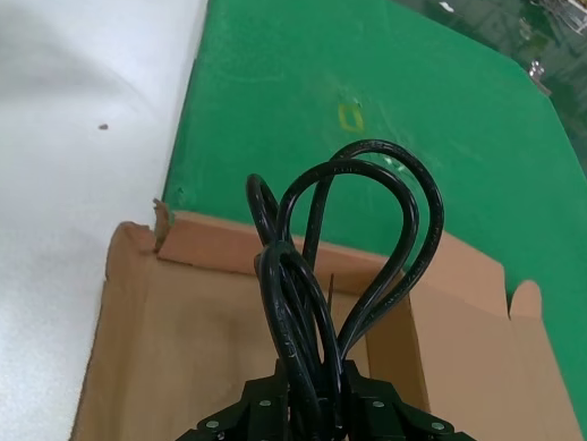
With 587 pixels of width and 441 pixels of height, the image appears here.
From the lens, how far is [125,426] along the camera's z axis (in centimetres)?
24.7

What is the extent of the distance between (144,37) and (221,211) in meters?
0.202

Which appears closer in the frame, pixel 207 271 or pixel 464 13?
pixel 207 271

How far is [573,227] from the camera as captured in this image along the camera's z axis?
0.589 m

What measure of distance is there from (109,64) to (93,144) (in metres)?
0.093

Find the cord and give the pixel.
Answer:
[346, 235]

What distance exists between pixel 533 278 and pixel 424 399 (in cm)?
27.7

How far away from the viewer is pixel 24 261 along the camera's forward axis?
276mm

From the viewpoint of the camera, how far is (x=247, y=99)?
1.422 ft

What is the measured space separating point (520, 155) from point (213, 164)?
1.512ft

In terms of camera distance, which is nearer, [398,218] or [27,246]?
[27,246]

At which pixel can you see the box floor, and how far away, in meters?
[171,395], 0.269 meters

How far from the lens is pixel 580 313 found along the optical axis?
50.4 cm

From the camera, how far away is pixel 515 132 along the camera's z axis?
65.2cm

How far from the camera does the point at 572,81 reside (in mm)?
3334

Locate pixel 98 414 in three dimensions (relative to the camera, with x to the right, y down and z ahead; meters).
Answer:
(-0.099, 0.098, 0.223)

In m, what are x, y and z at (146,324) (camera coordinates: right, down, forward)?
(-0.093, 0.066, 0.281)

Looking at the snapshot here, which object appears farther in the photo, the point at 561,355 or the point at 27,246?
the point at 561,355

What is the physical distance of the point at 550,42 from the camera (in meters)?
3.547
